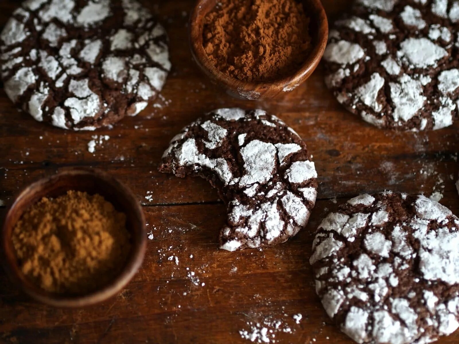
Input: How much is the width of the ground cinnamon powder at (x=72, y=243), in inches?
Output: 1.8 in
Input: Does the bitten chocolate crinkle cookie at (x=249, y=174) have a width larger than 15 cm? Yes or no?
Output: No
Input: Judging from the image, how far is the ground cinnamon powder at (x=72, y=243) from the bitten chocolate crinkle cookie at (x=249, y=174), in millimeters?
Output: 84 mm
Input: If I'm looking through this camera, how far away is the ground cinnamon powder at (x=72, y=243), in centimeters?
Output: 24.2 cm
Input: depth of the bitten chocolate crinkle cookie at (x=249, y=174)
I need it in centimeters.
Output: 27.5 cm
